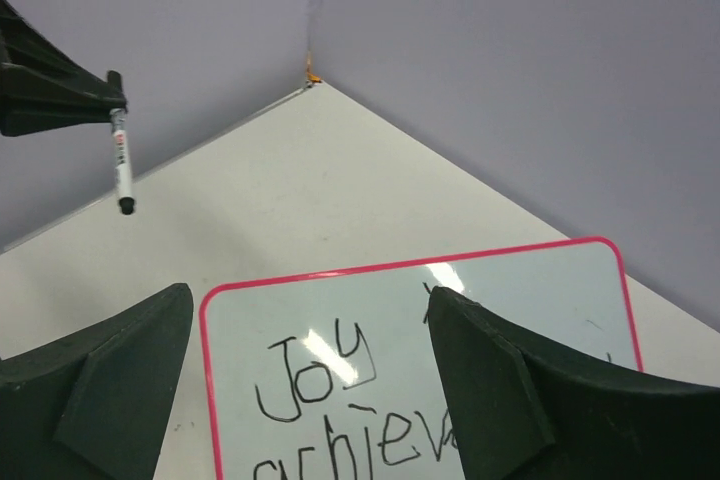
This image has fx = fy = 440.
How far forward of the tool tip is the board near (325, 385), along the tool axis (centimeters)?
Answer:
6.6 centimeters along the approach axis.
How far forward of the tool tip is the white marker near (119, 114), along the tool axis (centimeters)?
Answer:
19.8 centimeters along the approach axis.
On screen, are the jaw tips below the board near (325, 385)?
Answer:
No.
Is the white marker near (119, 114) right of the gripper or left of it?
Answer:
Left!
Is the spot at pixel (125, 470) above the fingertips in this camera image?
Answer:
No.
